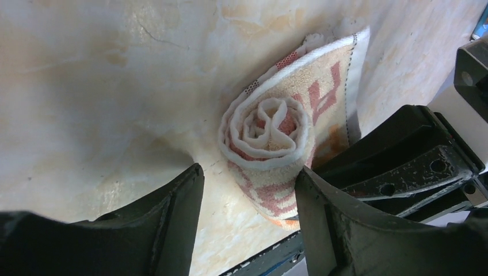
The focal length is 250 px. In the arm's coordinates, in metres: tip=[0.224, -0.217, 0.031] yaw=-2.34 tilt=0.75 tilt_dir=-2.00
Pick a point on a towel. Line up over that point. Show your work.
Towel: at (289, 127)
Going straight down, the gripper lands at: (223, 150)
Error right in the picture ≈ 0.018 m
Error up in the picture ≈ 0.030 m
Picture right, in the arm's axes = (cos(yaw), sin(yaw)) = (cos(-2.34), sin(-2.34)) = (-0.696, -0.718)
Picture up, in the arm's axes = (-sin(yaw), cos(yaw)) = (0.718, -0.696)
Move = error right × picture right + error up × picture up = 0.018 × (-0.696, -0.718) + 0.030 × (0.718, -0.696) = (0.009, -0.034) m
Target = tip + move = (0.224, -0.217) + (0.009, -0.034) = (0.233, -0.251) m
Length of the move = √(0.009² + (-0.034)²) = 0.035 m
Lined up already (within 0.02 m)? 0.035 ≥ 0.02, so no
